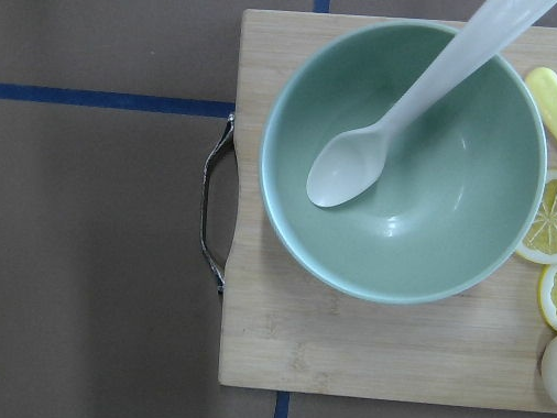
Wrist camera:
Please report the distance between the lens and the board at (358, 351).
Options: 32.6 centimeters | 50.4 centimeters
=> 32.6 centimeters
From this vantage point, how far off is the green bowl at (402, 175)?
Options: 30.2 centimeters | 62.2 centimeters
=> 30.2 centimeters
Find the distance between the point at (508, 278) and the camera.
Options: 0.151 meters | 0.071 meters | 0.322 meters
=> 0.322 meters
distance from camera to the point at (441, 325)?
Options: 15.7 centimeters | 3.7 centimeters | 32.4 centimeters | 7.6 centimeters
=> 32.4 centimeters
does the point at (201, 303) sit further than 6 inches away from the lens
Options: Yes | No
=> Yes
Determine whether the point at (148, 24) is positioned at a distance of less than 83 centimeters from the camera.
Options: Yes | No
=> Yes
